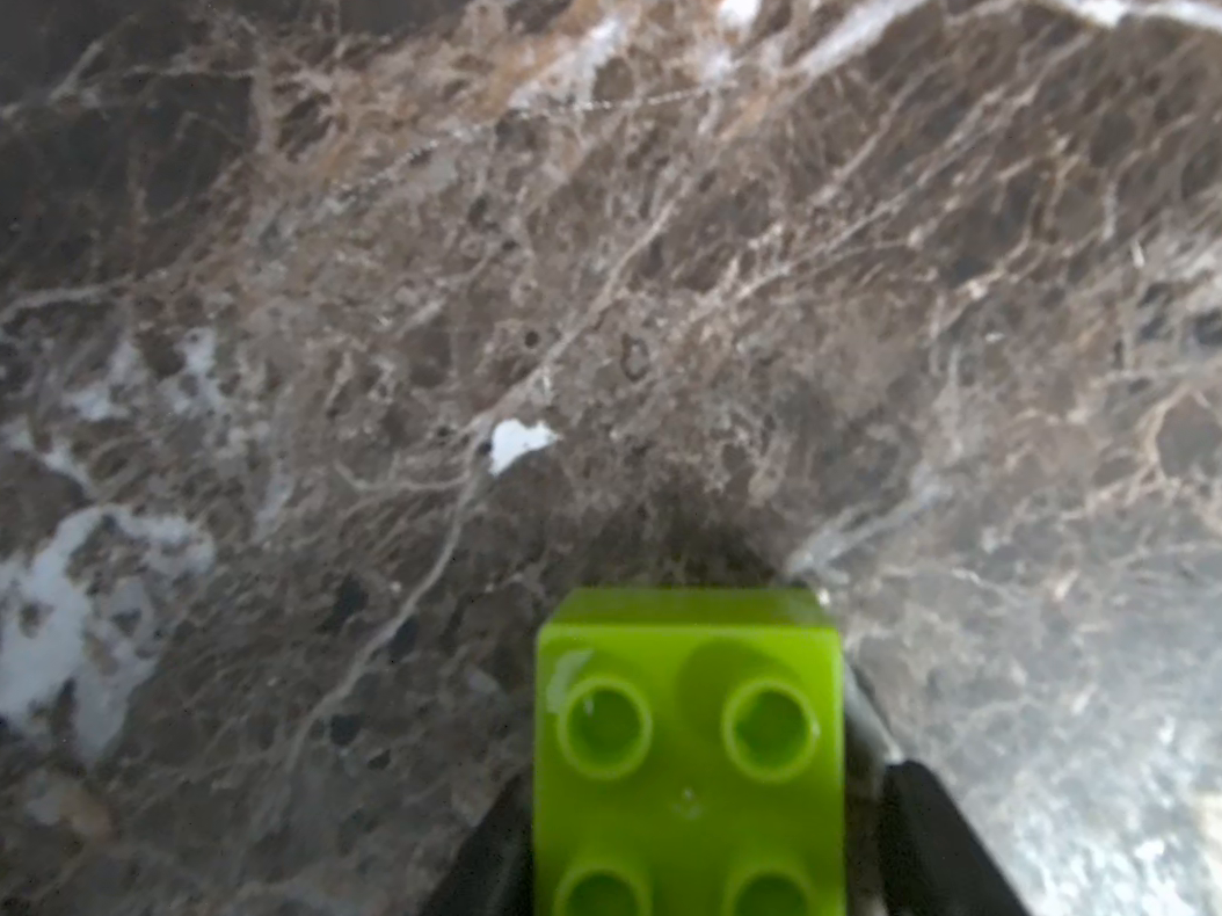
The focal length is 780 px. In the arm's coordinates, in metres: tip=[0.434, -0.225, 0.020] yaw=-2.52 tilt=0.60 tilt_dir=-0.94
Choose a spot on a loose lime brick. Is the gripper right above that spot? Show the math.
Loose lime brick: pixel (688, 837)
Spot straight below the gripper: (708, 797)
Error right in the picture: about -0.001 m
Error up in the picture: about 0.003 m
Picture right, in the arm's axes = (cos(yaw), sin(yaw)) = (cos(-2.52), sin(-2.52)) = (-0.813, -0.582)
Picture up, in the arm's axes = (-sin(yaw), cos(yaw)) = (0.582, -0.813)
Move = error right * picture right + error up * picture up = -0.001 * (-0.813, -0.582) + 0.003 * (0.582, -0.813) = (0.003, -0.002) m
Goal = tip + move = (0.434, -0.225) + (0.003, -0.002) = (0.437, -0.227) m
Distance to move = sqrt(0.003^2 + (-0.002)^2) = 0.004 m
Lined up (within 0.02 m)? 0.004 < 0.02, so yes
